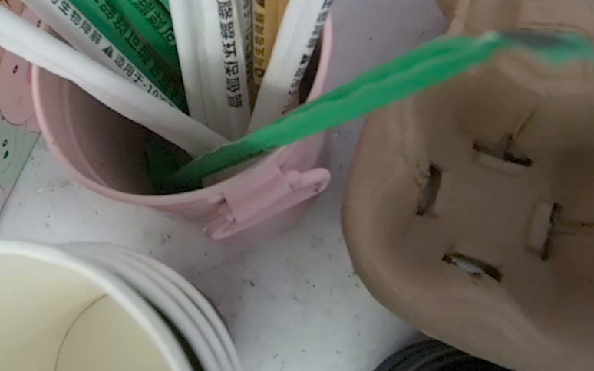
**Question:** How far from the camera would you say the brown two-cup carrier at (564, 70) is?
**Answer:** 0.207 metres

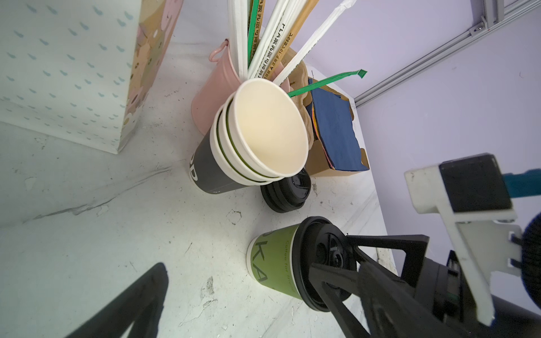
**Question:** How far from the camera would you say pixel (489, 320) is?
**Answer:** 0.111 metres

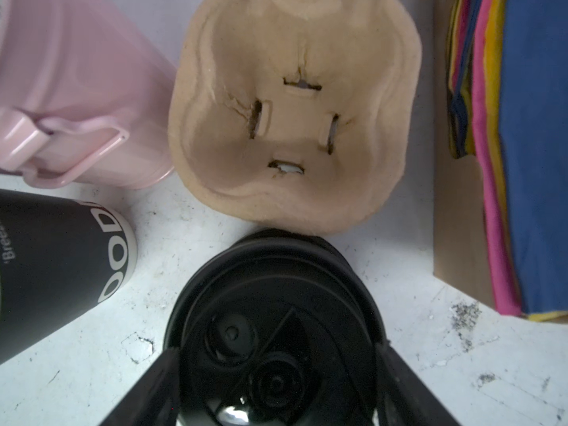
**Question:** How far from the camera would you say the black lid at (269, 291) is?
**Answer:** 0.096 metres

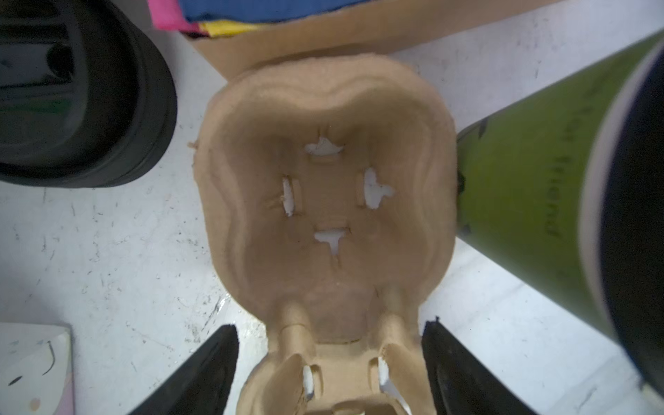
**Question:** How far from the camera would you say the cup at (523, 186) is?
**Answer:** 0.066 metres

